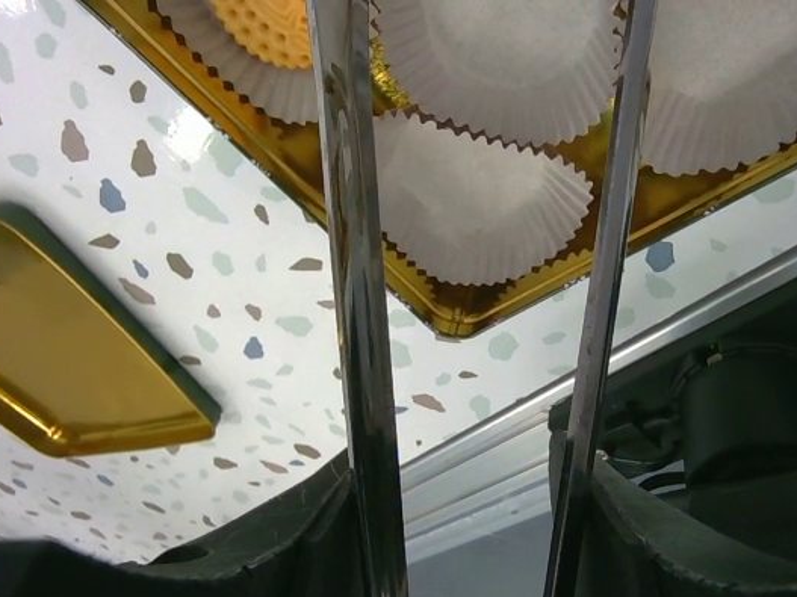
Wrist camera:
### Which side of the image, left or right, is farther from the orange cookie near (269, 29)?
Right

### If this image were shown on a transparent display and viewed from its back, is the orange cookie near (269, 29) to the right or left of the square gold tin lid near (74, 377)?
Left

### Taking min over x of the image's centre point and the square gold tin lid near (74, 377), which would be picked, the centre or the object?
The object

